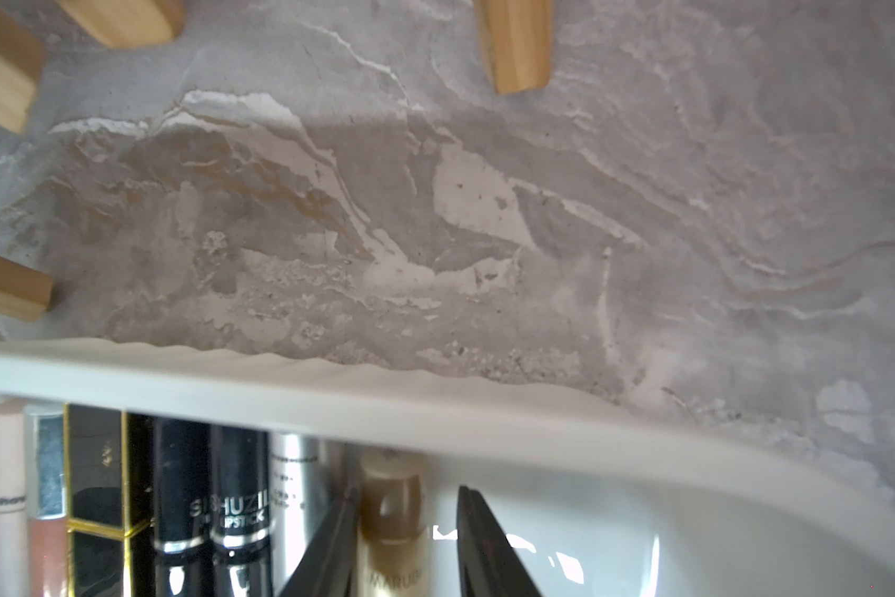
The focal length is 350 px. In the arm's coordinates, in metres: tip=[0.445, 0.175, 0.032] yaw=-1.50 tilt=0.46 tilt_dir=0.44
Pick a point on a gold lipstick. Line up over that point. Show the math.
Gold lipstick: at (390, 525)
Going straight down, the gripper lands at: (430, 515)
Gap right in the image ~ -0.009 m
Gap up in the image ~ 0.000 m
Image right, in the arm's axes = (cos(yaw), sin(yaw)) = (cos(-1.50), sin(-1.50)) = (0.071, -0.997)
Image up, in the arm's axes = (-sin(yaw), cos(yaw)) = (0.997, 0.071)
Move = gap right * image right + gap up * image up = -0.009 * (0.071, -0.997) + 0.000 * (0.997, 0.071) = (-0.001, 0.009) m
Target = tip + move = (0.445, 0.175) + (-0.001, 0.009) = (0.444, 0.184) m
Length of the move = sqrt((-0.001)**2 + 0.009**2) = 0.009 m
Lined up already (within 0.02 m)? 0.009 < 0.02, so yes
